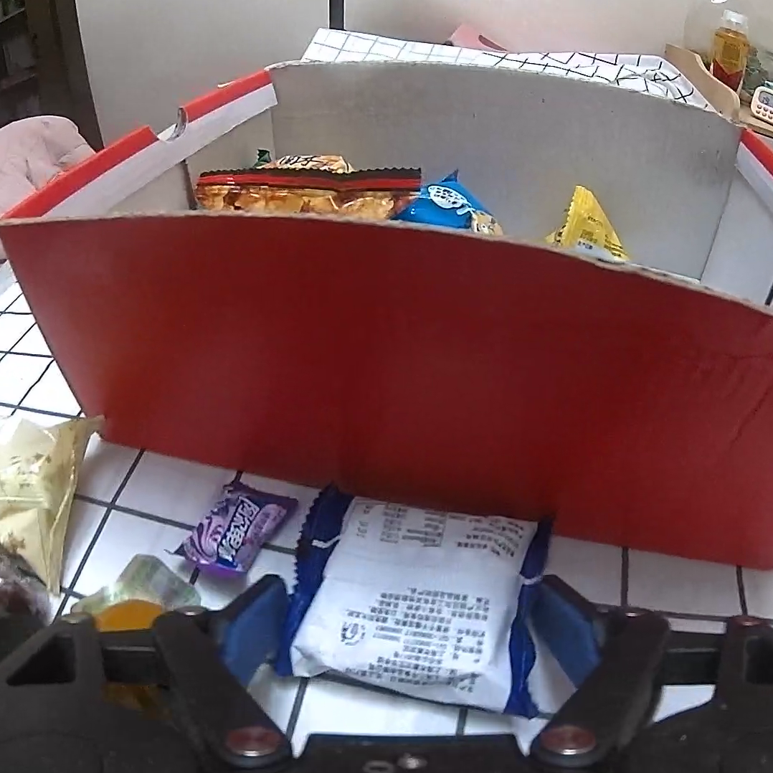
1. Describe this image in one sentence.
A gripper's jaws are on either side of a white packet with blue ends on a white grid-patterned surface, in front of a red open box with snack packets inside and a few more wrapped items lying to the left.
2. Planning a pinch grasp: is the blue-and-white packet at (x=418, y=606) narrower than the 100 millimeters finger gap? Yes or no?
yes
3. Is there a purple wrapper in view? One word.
Yes
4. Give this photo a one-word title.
Snacks
